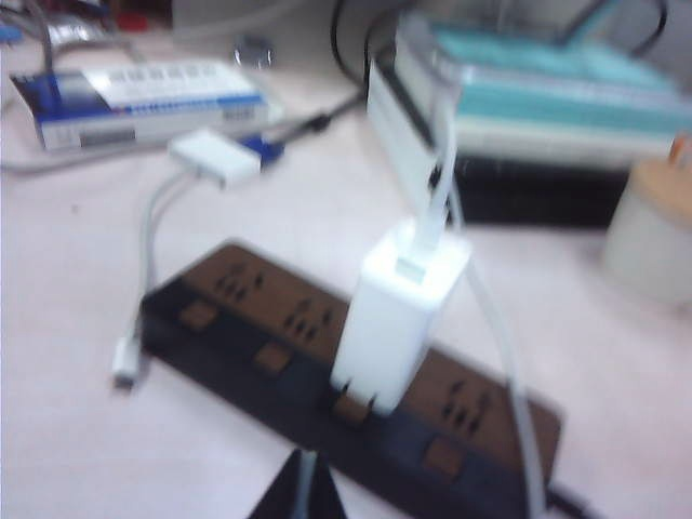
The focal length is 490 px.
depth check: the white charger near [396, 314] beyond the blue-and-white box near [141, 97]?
No
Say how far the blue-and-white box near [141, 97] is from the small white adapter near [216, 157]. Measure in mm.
96mm
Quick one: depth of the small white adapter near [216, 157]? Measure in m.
0.379m
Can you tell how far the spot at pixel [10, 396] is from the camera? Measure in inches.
8.5in
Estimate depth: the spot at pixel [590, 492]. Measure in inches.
9.3in
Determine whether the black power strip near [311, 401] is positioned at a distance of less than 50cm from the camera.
Yes
